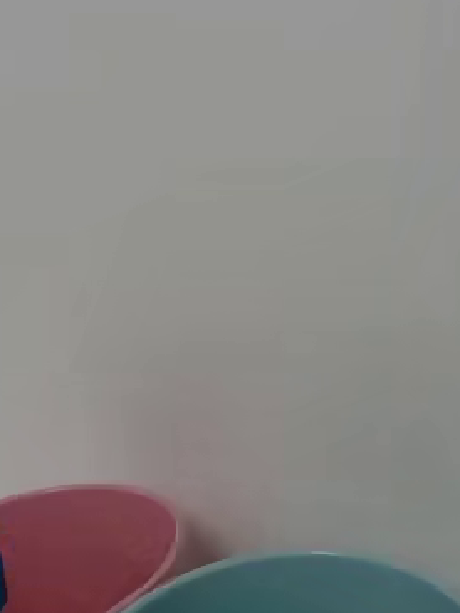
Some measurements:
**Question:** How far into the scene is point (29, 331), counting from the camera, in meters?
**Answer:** About 0.467 m from the camera.

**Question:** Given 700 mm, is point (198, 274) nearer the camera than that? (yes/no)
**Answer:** yes

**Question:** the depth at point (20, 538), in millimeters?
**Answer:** I'd estimate 404 mm.

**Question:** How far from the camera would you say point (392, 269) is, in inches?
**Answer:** The camera is 10.8 in from point (392, 269).

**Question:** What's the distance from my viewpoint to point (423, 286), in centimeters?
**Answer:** That's 26.6 cm.

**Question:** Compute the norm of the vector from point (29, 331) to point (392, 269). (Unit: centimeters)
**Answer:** That's roughly 28.5 cm.

